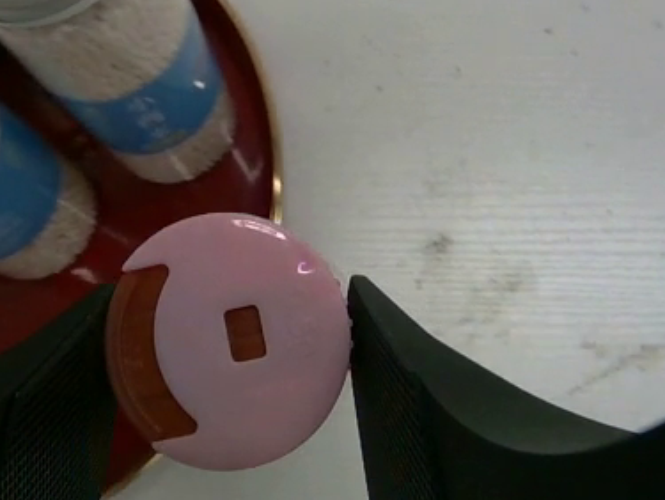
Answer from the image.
- How much farther from the viewer is the point at (646, 375) than the point at (158, 435) in inches? Just the number.
= 6.3
- Report the depth value at the point at (428, 392). Report lengths in inches. Just the number.
= 3.5
- How much distance lies between the point at (211, 490) and the point at (428, 392), point to point in inches? Just the number.
= 8.5
- how far the point at (398, 405) from the point at (233, 146)
Report lengths in inches. Just the number.
= 8.7
- For this image, is the point at (233, 146) less than 20 inches away from the camera?
= Yes
